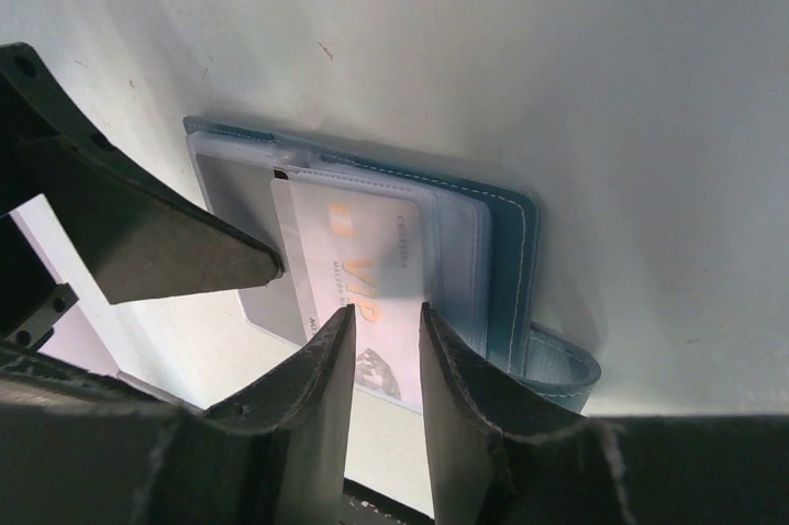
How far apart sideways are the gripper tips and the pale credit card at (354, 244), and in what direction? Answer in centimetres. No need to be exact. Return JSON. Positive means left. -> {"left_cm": 1}
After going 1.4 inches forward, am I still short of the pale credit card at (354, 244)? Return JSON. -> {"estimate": false}
